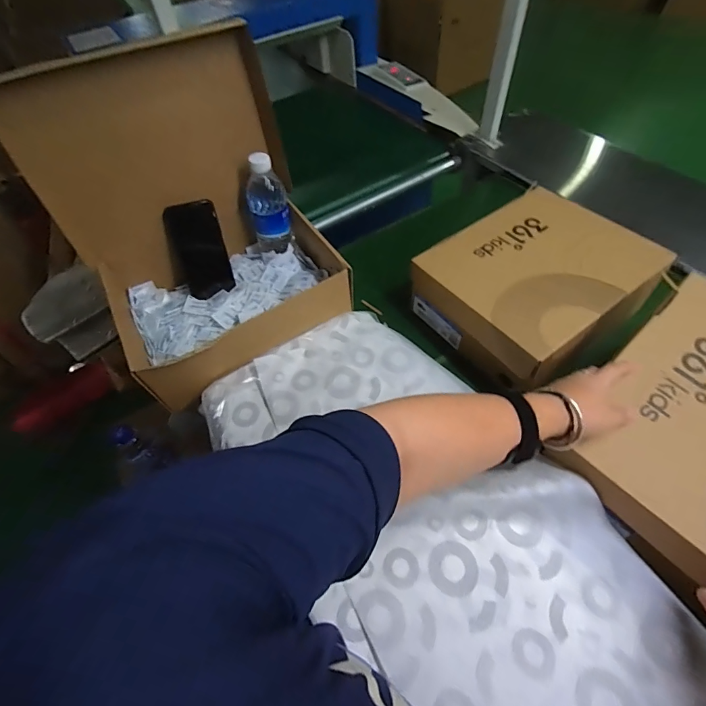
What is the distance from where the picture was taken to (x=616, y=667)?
0.37 metres

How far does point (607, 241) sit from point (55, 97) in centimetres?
75.0

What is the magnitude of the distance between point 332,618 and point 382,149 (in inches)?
43.87

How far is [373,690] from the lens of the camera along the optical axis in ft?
0.76

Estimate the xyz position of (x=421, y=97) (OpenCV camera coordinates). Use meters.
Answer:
(0.205, -0.761, 1.133)

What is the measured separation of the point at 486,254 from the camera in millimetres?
607

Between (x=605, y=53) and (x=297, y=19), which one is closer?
(x=297, y=19)

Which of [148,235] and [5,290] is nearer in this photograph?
[148,235]

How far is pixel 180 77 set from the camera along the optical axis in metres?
0.49

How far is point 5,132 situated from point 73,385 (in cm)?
117.8

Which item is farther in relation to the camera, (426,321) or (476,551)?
(426,321)

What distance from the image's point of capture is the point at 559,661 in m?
0.38

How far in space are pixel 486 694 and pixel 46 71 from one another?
2.422 ft

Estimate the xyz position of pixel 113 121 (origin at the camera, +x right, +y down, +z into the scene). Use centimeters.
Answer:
(-30.3, -29.5, 48.1)

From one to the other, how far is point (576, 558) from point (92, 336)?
105.7 cm

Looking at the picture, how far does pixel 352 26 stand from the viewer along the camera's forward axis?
3.654 feet

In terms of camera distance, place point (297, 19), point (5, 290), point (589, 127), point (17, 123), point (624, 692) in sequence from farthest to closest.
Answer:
1. point (589, 127)
2. point (5, 290)
3. point (297, 19)
4. point (17, 123)
5. point (624, 692)

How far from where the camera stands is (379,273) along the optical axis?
912mm

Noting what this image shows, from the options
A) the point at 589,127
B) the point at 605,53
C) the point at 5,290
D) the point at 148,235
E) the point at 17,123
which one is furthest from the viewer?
the point at 589,127

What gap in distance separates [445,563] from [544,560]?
0.10 m

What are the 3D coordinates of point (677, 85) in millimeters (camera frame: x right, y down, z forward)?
(1277, -1060, 1519)

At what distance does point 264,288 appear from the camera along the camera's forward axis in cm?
67.0

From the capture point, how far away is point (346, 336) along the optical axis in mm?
603
